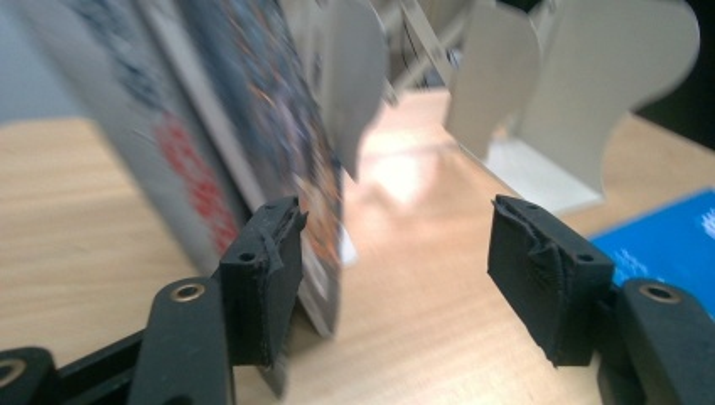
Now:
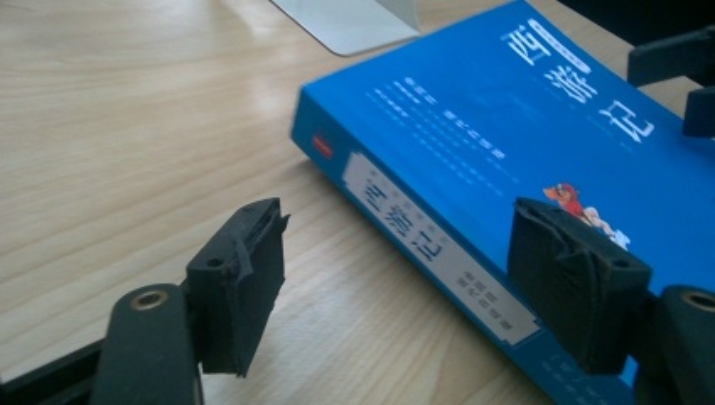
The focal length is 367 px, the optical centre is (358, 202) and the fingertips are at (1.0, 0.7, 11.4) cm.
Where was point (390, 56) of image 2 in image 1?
[610, 236]
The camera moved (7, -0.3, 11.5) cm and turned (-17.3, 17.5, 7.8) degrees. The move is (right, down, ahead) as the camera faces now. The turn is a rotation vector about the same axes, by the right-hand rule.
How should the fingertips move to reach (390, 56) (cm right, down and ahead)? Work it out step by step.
Match in image 1: (610, 236)
Lens distortion: small
Without the rotation = (610, 236) rotated by (17.3, -17.5, -7.8) degrees = (469, 103)
Disparity in x = 469 − 390 = 79 px
Pixels from centre = 469 − 358 = 111 px
Depth = (focal length × move right − pixels from centre × move ahead) ÷ disparity = (367 × 7 − 111 × 11.5) ÷ 79 = (2569 − 1276.5) ÷ 79 = 1292.5 ÷ 79 = 16.4 cm
Right of the camera = (x − centre x) × depth ÷ focal length = (390 − 358) × 16.4 ÷ 367 = 1.4 cm
Down from the camera = (y − centre y) × depth ÷ focal length = (56 − 202) × 16.4 ÷ 367 = -6.5 cm
From the fingertips = (right, down, depth) − fingertips = (1.4, -6.5, 16.4) − (1.0, 0.7, 11.4) = (0.4, -7.2, 5.0) cm
If I closed now, would that point be between the fingertips? no
